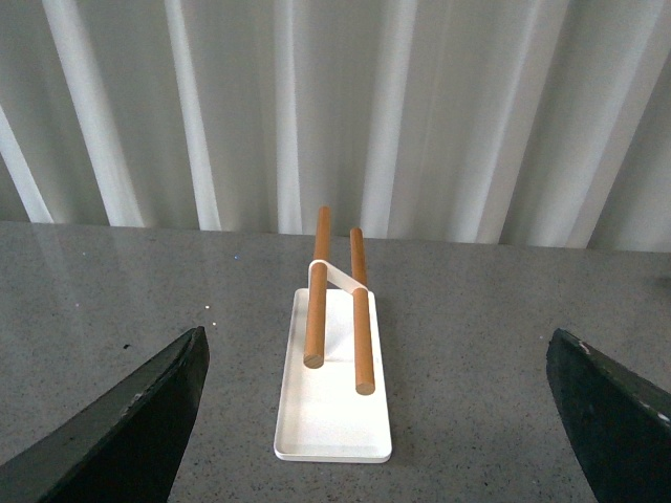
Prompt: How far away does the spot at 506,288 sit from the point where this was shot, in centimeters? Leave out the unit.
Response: 61.9

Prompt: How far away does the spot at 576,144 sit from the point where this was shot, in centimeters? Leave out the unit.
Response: 64.0

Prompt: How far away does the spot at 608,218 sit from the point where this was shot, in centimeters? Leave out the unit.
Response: 73.9

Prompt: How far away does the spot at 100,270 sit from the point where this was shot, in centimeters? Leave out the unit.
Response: 61.9

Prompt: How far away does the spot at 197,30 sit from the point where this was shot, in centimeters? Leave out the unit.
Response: 55.4

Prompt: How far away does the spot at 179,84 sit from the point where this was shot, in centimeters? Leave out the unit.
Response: 59.3

